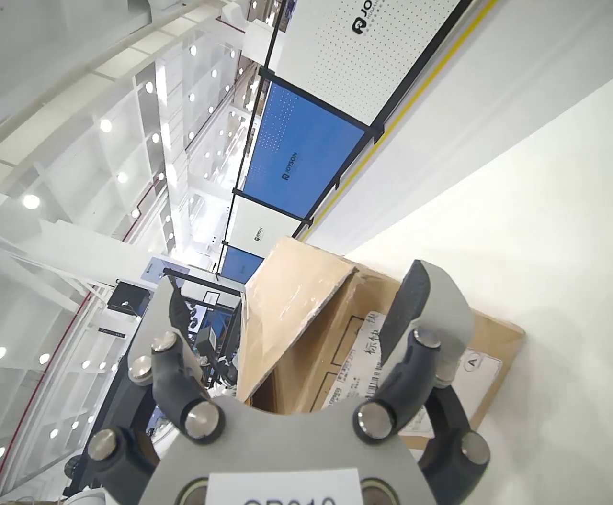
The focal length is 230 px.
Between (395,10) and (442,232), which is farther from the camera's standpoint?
(395,10)

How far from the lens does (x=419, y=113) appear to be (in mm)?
1667

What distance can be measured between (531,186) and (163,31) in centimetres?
682.1

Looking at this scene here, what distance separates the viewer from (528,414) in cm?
14.7

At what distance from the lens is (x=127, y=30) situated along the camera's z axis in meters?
4.40

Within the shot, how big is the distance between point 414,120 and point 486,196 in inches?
73.60

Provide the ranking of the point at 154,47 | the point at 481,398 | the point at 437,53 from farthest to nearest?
1. the point at 154,47
2. the point at 437,53
3. the point at 481,398

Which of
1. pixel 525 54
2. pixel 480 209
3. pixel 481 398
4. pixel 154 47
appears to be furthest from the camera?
pixel 154 47

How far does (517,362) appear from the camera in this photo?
166 mm

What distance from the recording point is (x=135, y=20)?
4.52 metres

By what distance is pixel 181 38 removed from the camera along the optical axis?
447.1 centimetres

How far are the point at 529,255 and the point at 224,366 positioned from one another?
52.9 centimetres

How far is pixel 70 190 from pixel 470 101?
612.1 centimetres

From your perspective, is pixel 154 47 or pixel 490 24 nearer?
pixel 490 24

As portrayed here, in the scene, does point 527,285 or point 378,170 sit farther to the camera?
point 378,170

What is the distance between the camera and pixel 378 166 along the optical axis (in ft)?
6.58

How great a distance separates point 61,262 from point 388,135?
4.53 metres

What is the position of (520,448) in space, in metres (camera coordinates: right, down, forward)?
(0.153, 0.137, 0.144)

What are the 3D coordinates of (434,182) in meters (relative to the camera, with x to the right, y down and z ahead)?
(0.746, -0.386, 1.262)

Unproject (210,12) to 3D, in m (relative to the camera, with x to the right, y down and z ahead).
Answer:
(-2.073, -5.508, 4.798)

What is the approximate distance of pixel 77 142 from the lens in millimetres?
3950

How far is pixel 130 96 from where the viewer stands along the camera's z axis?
4.56 m

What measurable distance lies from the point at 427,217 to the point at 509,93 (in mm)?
1206
